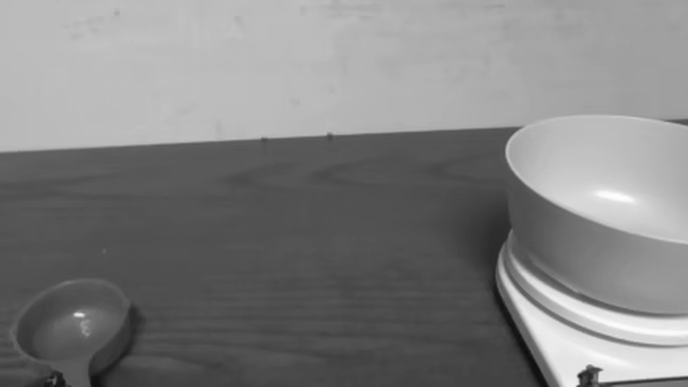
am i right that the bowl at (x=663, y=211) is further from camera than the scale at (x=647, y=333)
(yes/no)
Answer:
Yes
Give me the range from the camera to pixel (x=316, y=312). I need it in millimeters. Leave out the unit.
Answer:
351
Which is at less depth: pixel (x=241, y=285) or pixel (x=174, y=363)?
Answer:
pixel (x=174, y=363)
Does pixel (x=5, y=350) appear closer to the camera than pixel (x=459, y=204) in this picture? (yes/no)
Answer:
Yes
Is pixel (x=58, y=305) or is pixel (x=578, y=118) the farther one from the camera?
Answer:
pixel (x=578, y=118)
